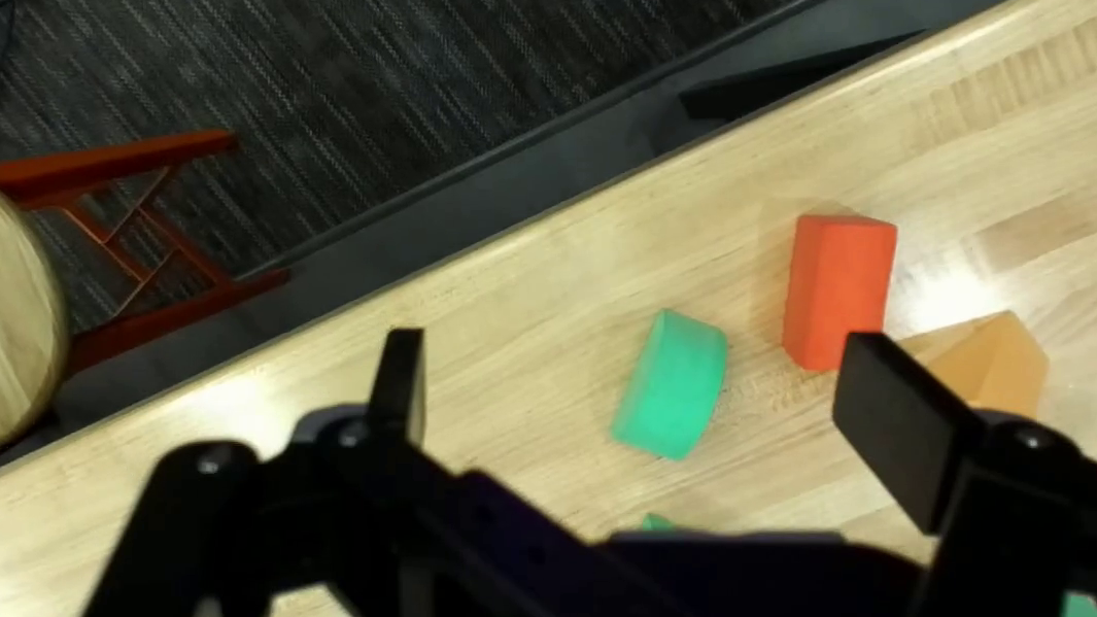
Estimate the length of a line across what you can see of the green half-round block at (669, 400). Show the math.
Physical span ≈ 7.5 cm
Opposite edges: (649, 451), (701, 322)
Span in pixels = √((701 - 649)² + (451 - 322)²) = 139 px
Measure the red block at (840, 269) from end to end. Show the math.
Physical span ≈ 7.7 cm
Opposite edges: (827, 368), (848, 216)
Span in pixels = √((848 - 827)² + (368 - 216)²) = 153 px
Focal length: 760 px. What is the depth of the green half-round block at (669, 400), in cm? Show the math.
Depth = focal length · physical span / span in pixels = 760 · 7.5 / 139 = 41.0 cm
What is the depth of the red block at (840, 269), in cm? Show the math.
Depth = focal length · physical span / span in pixels = 760 · 7.7 / 153 = 38.2 cm
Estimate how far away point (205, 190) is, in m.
1.459
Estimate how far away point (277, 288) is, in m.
1.441
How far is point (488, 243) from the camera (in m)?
0.429
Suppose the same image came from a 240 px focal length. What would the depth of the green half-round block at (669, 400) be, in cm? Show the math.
Depth = focal length · physical span / span in pixels = 240 · 7.5 / 139 = 12.9 cm
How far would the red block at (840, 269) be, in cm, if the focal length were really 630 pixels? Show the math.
Depth = focal length · physical span / span in pixels = 630 · 7.7 / 153 = 31.7 cm
